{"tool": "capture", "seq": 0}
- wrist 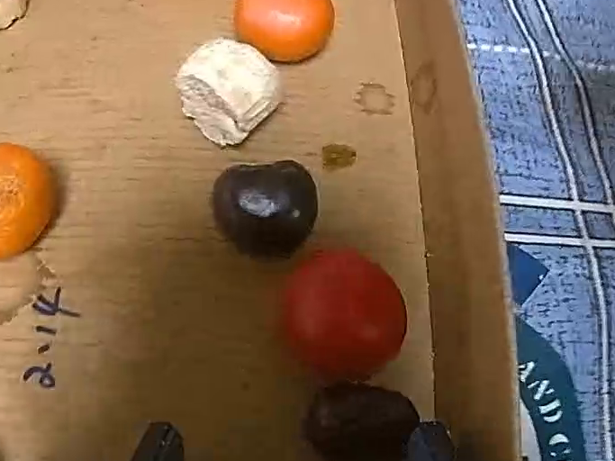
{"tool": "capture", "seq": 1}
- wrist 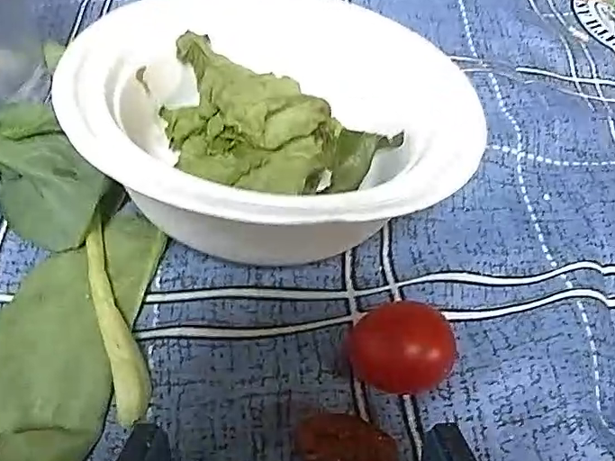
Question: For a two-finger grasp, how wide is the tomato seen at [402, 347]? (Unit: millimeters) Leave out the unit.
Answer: 35

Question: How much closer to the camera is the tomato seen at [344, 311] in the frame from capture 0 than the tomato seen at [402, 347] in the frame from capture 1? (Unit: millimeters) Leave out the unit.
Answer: 38

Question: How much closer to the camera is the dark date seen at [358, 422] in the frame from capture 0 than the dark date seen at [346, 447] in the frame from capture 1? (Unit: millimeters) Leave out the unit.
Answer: 29

